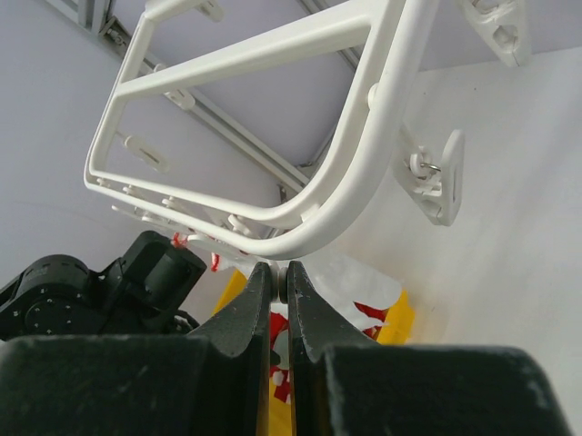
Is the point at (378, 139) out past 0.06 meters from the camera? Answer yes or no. yes
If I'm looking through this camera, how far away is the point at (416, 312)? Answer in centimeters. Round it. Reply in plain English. From where the picture was taken, the point at (416, 312) is about 46 centimeters away.
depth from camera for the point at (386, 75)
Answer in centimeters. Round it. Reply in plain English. From the lens, the point at (386, 75) is about 12 centimeters away.
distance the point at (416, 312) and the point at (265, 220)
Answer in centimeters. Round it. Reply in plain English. The segment joining the point at (416, 312) and the point at (265, 220) has a length of 38 centimeters.
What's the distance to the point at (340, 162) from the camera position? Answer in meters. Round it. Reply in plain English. The distance between the lens and the point at (340, 162) is 0.12 meters.
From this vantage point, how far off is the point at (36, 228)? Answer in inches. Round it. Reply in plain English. The range from the camera to the point at (36, 228) is 22 inches.
